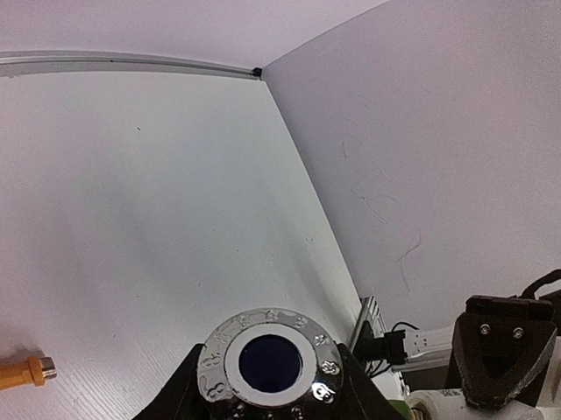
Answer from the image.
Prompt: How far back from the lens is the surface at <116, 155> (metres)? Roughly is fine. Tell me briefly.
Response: About 0.33m.

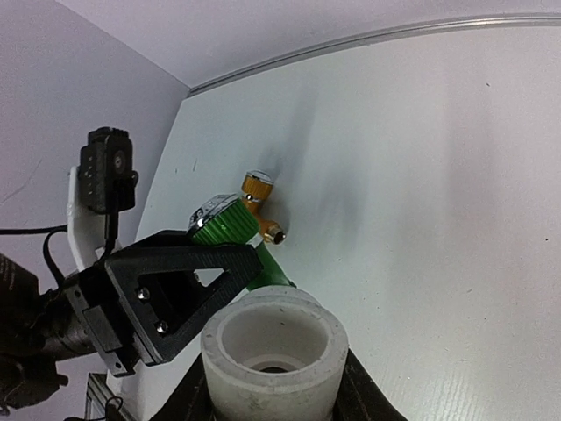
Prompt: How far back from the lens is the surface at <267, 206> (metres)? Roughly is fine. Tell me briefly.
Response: About 0.41m.

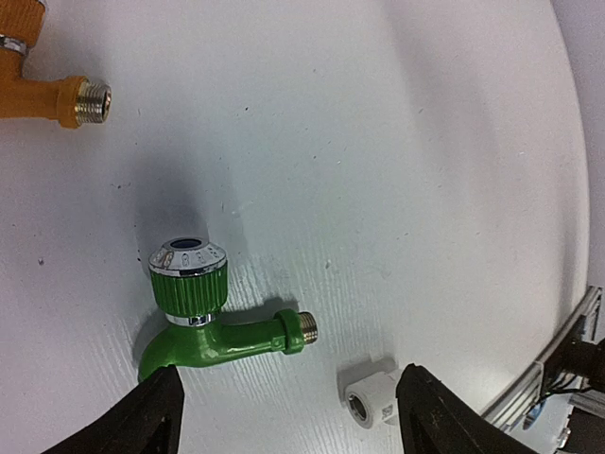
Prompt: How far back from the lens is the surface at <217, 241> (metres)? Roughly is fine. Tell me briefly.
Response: About 0.18m.

